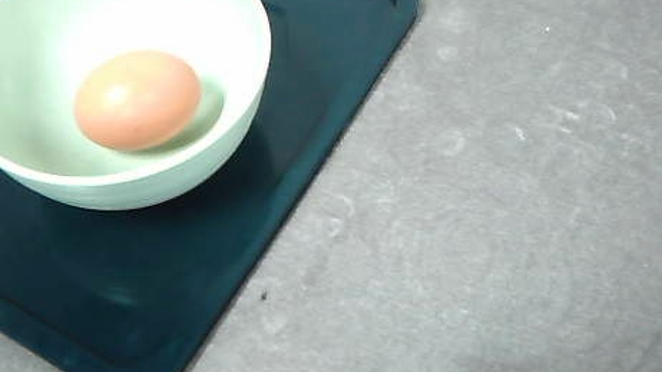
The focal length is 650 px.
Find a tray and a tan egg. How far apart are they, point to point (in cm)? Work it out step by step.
Tray: at (201, 266), depth ≈ 28.5 cm
Tan egg: at (136, 98), depth ≈ 28.6 cm
Gap in the image plane ≈ 8.0 cm
Depth gap = 28.6 − 28.5 = 0.1 cm
Straight-line distance = √(gap in the image plane² + depth gap²) = √(8.0² + 0.1²) = 8.0 cm
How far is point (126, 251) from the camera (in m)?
0.29
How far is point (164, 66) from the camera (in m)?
0.29
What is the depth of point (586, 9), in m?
0.34
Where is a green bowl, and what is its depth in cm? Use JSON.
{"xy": [45, 153], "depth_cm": 29.5}
